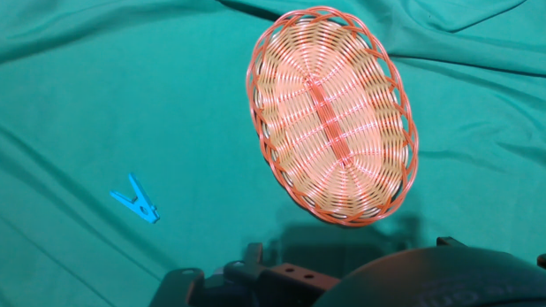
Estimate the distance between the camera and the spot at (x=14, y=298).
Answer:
approximately 43.3 cm
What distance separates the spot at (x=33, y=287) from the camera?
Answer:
approximately 43.2 cm
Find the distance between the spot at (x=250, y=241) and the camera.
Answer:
approximately 42.8 cm
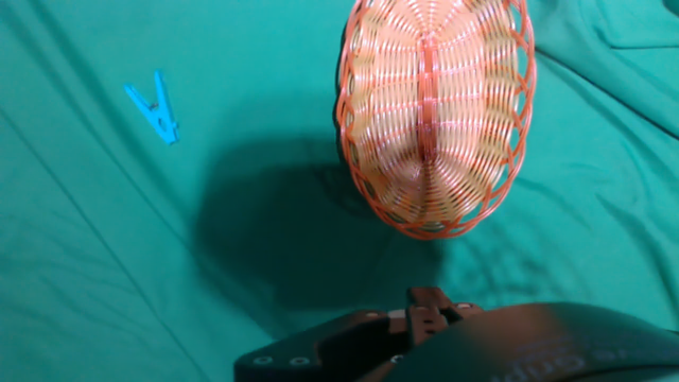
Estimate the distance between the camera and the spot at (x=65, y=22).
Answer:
approximately 36.6 cm
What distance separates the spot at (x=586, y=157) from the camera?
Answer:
approximately 42.0 cm
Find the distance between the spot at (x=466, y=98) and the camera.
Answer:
approximately 39.2 cm
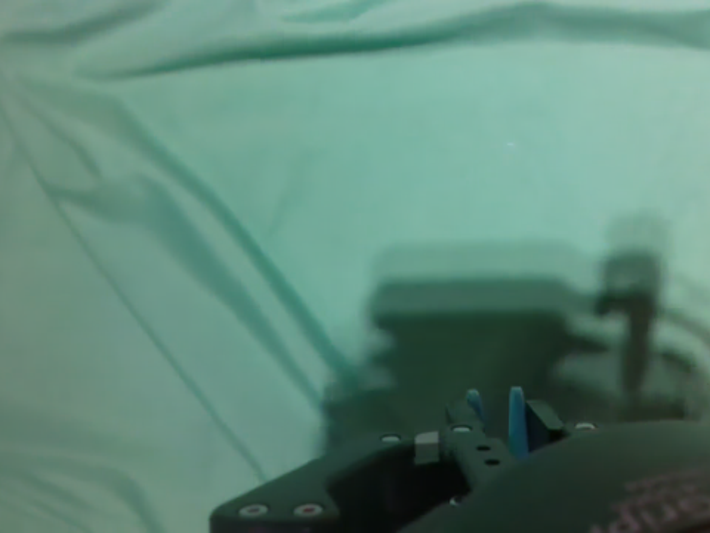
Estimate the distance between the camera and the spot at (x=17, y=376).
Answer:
approximately 38.4 cm
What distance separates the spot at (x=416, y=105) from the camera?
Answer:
approximately 33.5 cm
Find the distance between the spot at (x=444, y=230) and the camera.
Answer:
approximately 33.9 cm
